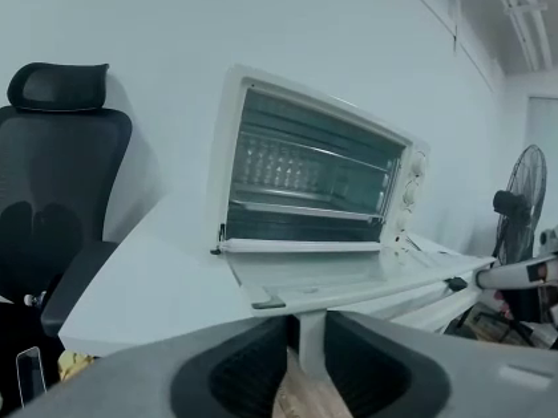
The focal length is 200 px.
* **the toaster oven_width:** 249mm.
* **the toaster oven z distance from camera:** 551mm.
